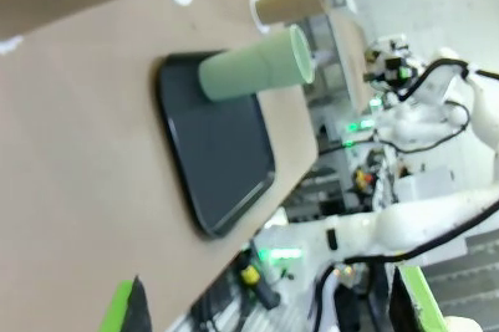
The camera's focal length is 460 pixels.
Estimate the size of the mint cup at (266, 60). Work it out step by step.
Real span ≈ 17.4 cm
Opposite edges: (199, 74), (310, 52)
Span in the image = sqrt((310 - 199)^2 + (74 - 52)^2) = 113 px
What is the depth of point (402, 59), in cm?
117.1
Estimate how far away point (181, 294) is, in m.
0.52
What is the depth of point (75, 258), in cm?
38.5
